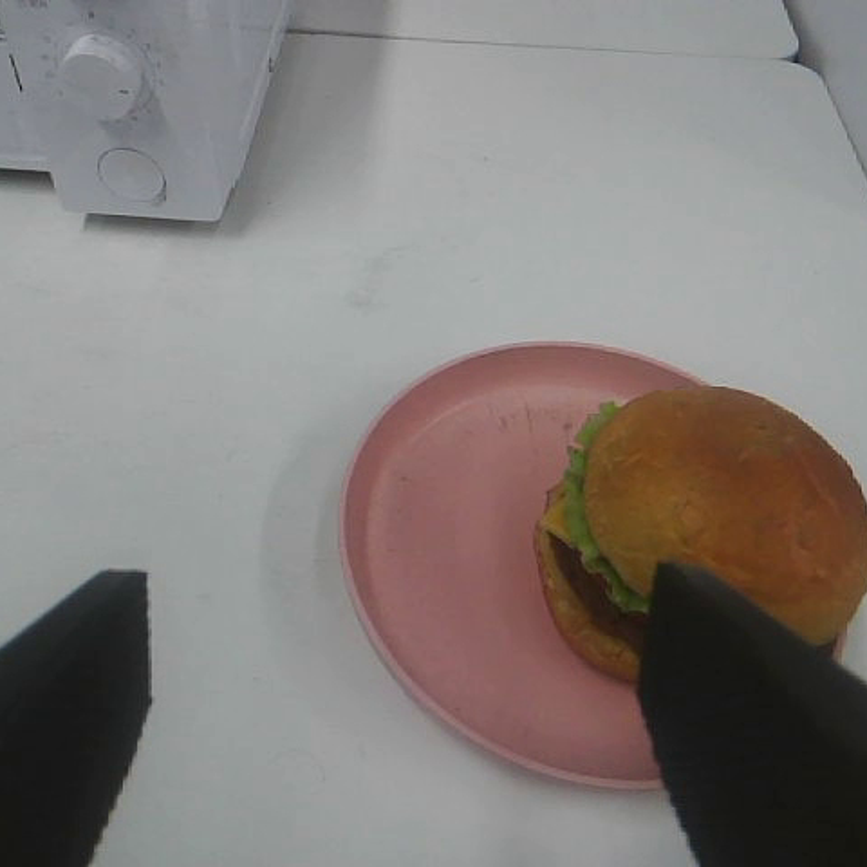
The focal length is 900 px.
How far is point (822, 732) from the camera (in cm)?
7.9
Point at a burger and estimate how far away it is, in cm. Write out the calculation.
Location: (708, 477)
Edge pixels: (536, 555), (861, 497)
Apparent size = √((861 − 536)² + (555 − 497)²) = 330 px
True size ≈ 12.2 cm
Distance = focal length × true size ÷ apparent size = 900 × 12.2 ÷ 330 = 33.3 cm
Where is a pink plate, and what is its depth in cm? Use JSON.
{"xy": [456, 468], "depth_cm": 42.4}
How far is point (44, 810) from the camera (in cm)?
8.6
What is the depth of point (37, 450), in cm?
43.3
